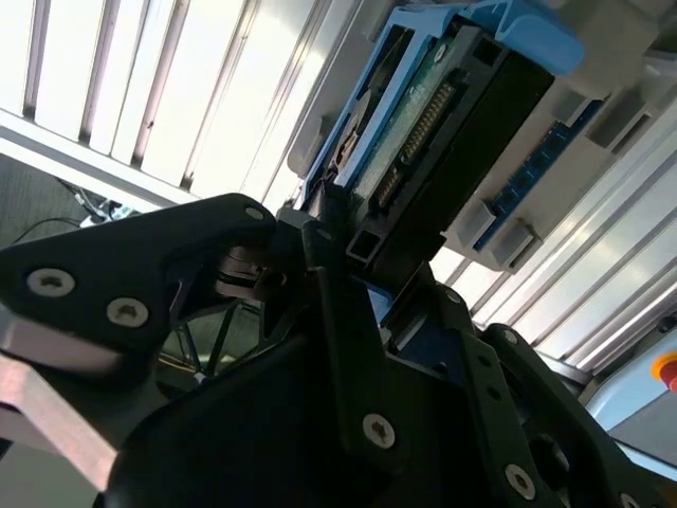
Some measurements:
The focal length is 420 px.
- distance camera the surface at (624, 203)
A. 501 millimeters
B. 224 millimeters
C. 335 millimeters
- C
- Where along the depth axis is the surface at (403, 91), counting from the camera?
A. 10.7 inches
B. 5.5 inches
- B
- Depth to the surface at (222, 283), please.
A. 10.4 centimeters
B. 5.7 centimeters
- A
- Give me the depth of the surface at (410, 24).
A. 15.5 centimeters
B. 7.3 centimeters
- A
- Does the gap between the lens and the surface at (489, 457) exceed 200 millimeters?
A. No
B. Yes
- A
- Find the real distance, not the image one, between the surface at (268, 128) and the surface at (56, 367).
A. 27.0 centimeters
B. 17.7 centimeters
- A
